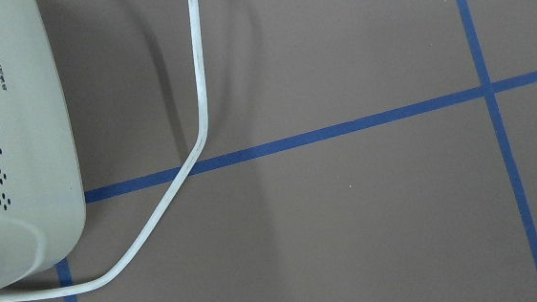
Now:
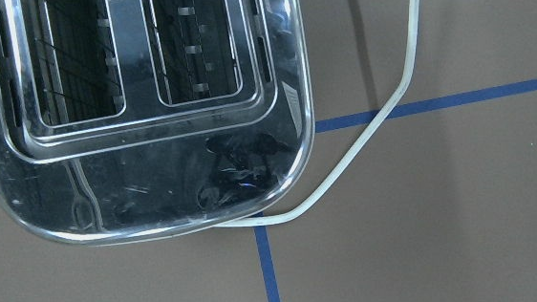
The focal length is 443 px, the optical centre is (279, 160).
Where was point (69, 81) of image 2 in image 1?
out of view
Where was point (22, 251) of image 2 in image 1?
out of view
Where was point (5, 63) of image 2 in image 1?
out of view
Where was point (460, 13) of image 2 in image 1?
[268, 60]
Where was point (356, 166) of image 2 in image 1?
[170, 224]
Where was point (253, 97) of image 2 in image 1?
out of view
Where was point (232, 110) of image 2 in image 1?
out of view
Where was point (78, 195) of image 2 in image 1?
out of view
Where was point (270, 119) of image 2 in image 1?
out of view
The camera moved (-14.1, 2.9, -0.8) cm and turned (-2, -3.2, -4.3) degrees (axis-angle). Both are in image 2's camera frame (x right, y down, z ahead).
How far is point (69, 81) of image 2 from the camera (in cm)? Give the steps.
Match in image 1: out of view, so can't triangulate
Estimated depth ≈ 24.8 cm
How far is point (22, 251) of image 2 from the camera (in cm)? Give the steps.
Match in image 1: out of view, so can't triangulate
Estimated depth ≈ 36.9 cm
